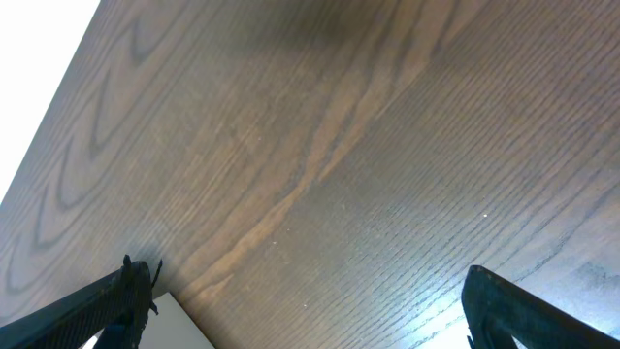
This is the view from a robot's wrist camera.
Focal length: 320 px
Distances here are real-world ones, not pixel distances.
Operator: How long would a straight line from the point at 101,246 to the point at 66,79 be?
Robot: About 226 mm.
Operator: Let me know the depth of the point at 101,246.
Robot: About 409 mm.
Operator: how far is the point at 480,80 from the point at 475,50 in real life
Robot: About 23 mm.
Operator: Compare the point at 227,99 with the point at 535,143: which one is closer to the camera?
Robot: The point at 535,143.
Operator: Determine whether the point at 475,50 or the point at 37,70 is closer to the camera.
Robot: The point at 475,50.
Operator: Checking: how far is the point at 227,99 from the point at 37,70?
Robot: About 271 mm.
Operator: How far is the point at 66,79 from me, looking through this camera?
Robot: About 409 mm.
